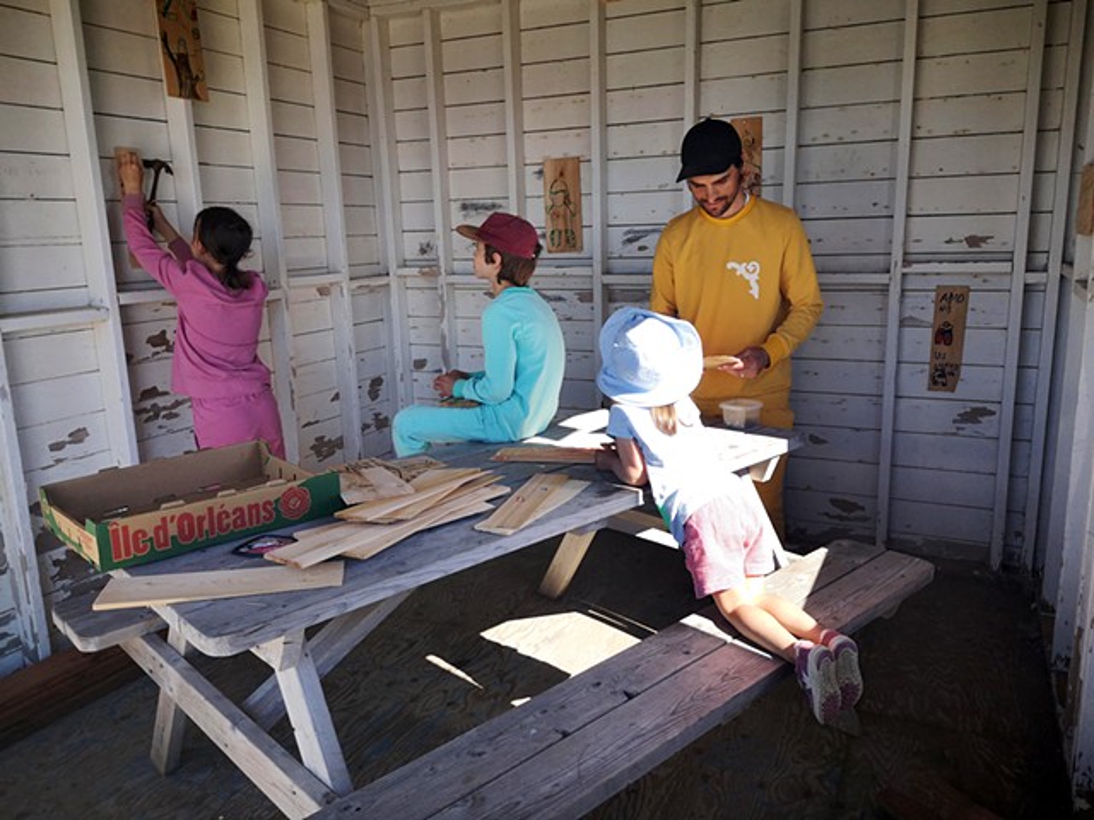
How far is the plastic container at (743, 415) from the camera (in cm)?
367.2
